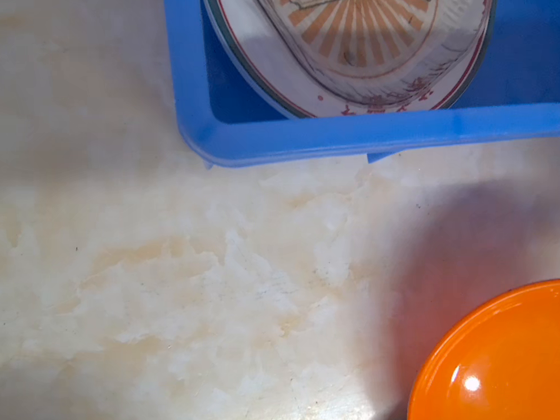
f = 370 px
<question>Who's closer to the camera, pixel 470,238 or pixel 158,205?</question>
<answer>pixel 158,205</answer>
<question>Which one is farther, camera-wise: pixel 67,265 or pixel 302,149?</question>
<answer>pixel 67,265</answer>
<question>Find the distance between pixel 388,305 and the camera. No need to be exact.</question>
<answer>about 10 inches</answer>
